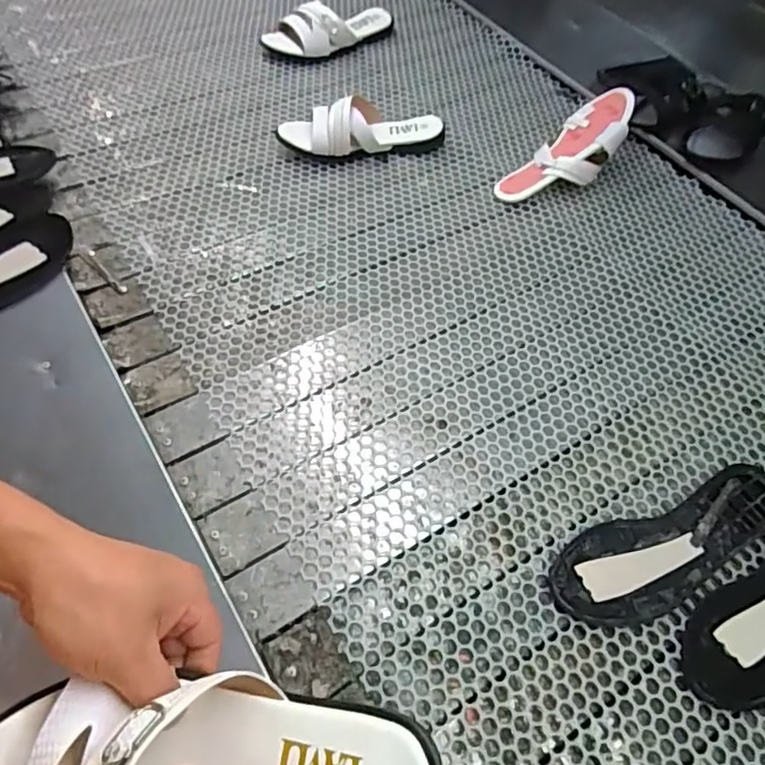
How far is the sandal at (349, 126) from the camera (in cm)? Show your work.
Edges: (276, 135), (439, 117)
Real span ~ 24.4 cm
Span in the image = sqrt((439 - 276)**2 + (135 - 117)**2) = 164 px
Focal length ~ 590 px
Depth = focal length * real span / span in the image = 590 * 24.4 / 164 = 87.8 cm
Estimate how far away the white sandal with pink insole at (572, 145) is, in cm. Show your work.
Edges: (505, 202), (629, 89)
Real span ~ 24.3 cm
Span in the image = sqrt((629 - 505)**2 + (202 - 89)**2) = 168 px
Depth = focal length * real span / span in the image = 590 * 24.3 / 168 = 85.3 cm
